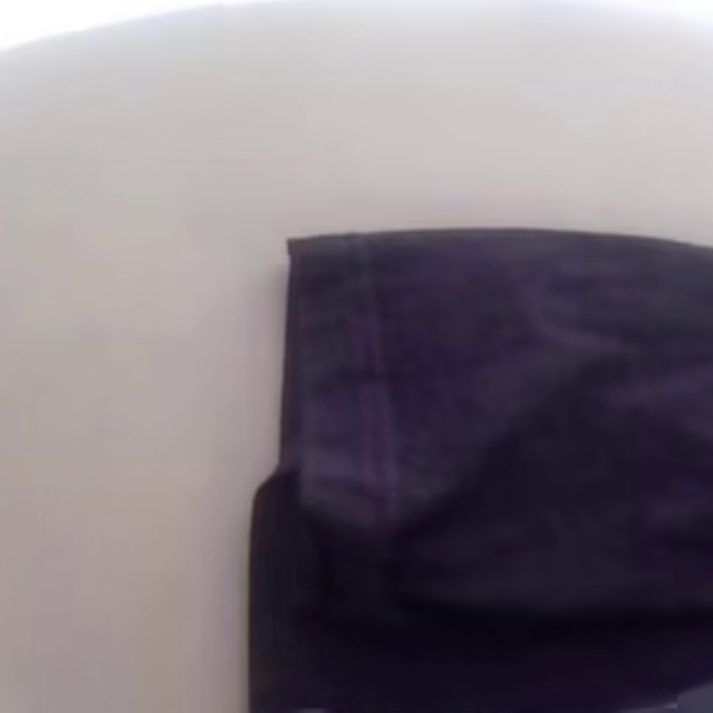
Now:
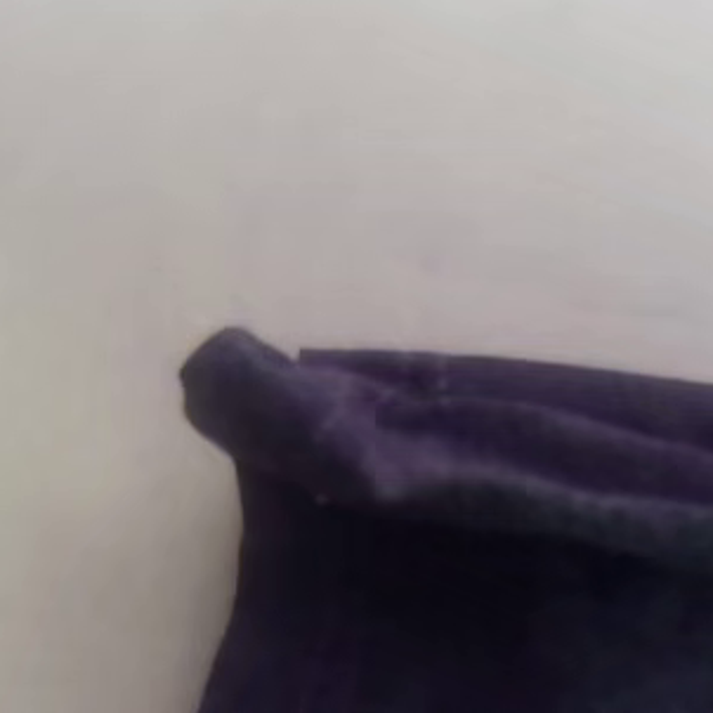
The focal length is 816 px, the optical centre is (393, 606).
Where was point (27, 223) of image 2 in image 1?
[124, 205]
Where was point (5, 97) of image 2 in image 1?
[97, 144]
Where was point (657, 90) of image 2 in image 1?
[458, 110]
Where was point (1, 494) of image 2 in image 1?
[123, 334]
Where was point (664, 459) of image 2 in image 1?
[469, 254]
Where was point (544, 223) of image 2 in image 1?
[403, 179]
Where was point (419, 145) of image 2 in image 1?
[336, 152]
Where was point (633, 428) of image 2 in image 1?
[453, 246]
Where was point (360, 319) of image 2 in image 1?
[315, 232]
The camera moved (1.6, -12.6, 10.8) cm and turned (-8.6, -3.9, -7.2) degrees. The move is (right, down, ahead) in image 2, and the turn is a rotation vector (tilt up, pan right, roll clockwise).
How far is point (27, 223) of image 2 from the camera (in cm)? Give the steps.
In image 1: (124, 205)
Lens distortion: too large to triangulate
Estimated depth ~ 15.2 cm
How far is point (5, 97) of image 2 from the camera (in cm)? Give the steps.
In image 1: (97, 144)
Lens distortion: too large to triangulate
Estimated depth ~ 15.3 cm
